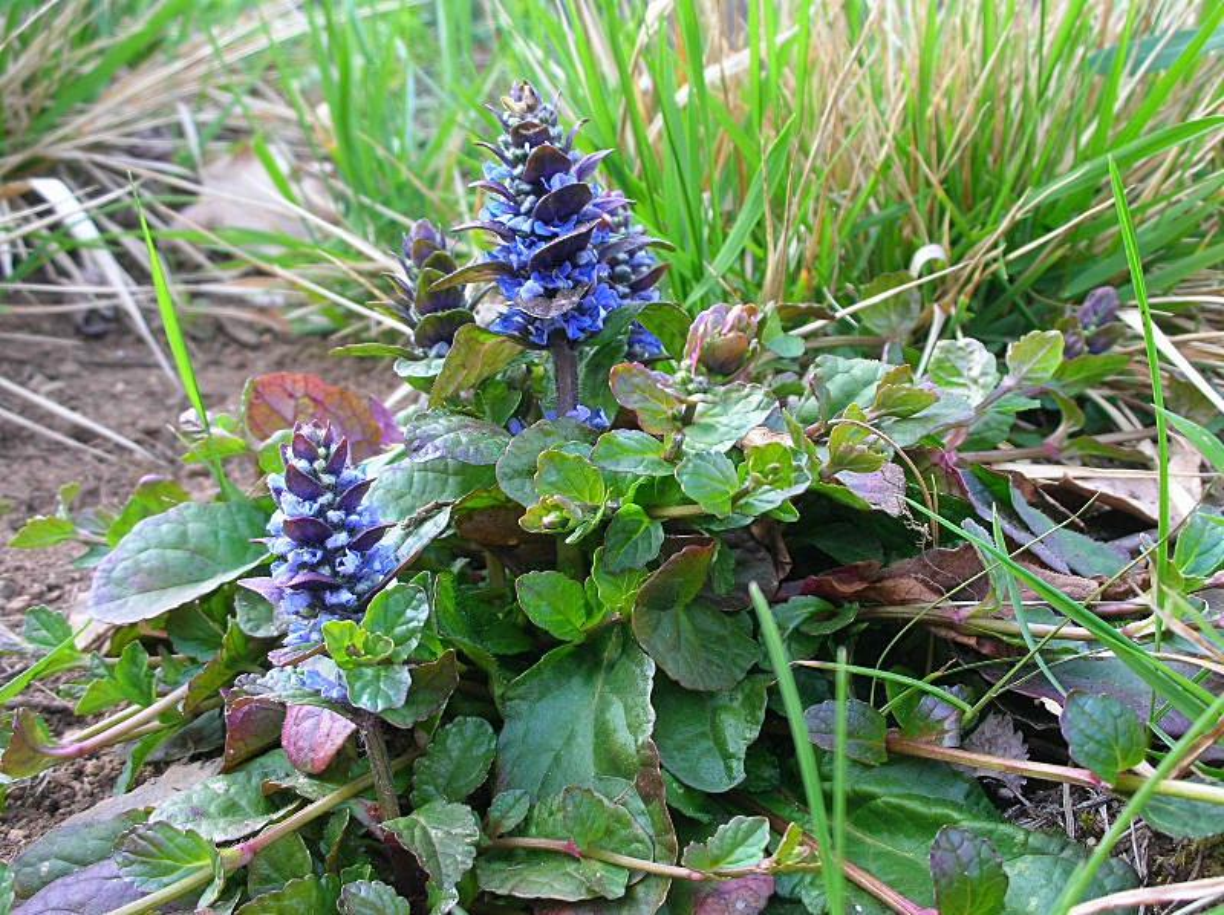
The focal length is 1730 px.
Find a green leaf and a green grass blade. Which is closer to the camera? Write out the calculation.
Green leaf: pixel (176, 559), depth: about 39.9 cm
Green grass blade: pixel (1151, 366), depth: about 32.9 cm
Depths: 32.9 < 39.9
Closer to the camera: green grass blade
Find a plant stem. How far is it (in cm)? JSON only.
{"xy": [602, 857], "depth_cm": 33.8}
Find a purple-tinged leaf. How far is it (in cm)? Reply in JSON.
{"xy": [317, 407], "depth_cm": 43.0}
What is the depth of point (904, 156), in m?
0.488
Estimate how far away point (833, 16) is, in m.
0.523
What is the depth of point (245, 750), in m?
0.367
